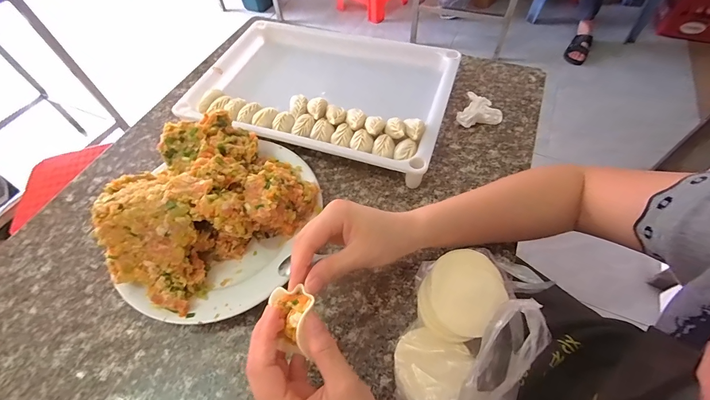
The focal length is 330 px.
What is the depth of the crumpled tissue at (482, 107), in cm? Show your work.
Endpoints: (456, 114), (502, 114)
Physical size ~ 6.9 cm
Size in the image = 502 - 456 = 46 px
Depth = focal length * physical size / size in the image = 330 * 6.9 / 46 = 49.5 cm
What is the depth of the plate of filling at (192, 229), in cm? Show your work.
Endpoints: (283, 146), (128, 304)
Physical size ~ 25.2 cm
Size in the image = sqrt((283 - 128)**2 + (304 - 146)**2) = 221 px
Depth = focal length * physical size / size in the image = 330 * 25.2 / 221 = 37.6 cm
